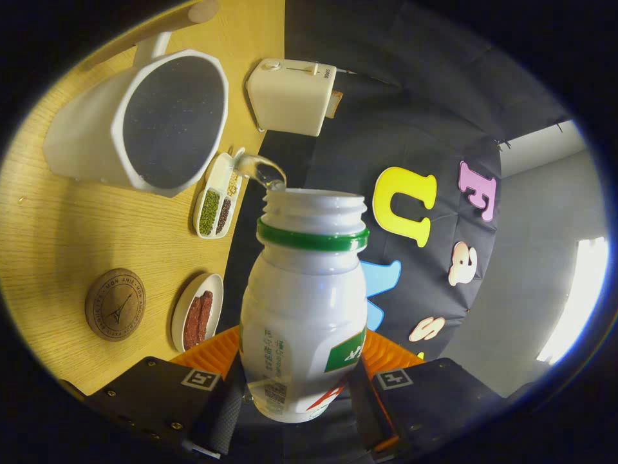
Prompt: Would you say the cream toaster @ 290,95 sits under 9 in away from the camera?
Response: no

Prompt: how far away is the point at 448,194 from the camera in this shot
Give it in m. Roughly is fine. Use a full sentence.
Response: The range from the camera to the point at 448,194 is 0.71 m.

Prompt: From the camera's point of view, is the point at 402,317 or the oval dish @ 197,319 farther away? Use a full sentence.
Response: Out of the oval dish @ 197,319 and the point at 402,317, the one further from the camera is the point at 402,317.

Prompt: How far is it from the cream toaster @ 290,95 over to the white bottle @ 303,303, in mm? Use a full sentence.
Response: The white bottle @ 303,303 lies at a distance from the cream toaster @ 290,95 of about 398 mm.

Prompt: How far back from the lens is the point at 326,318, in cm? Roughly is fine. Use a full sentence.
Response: The depth of the point at 326,318 is 7 cm.

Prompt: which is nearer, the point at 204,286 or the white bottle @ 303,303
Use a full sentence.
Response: Of the point at 204,286 and the white bottle @ 303,303, the lower depth value goes to the white bottle @ 303,303.

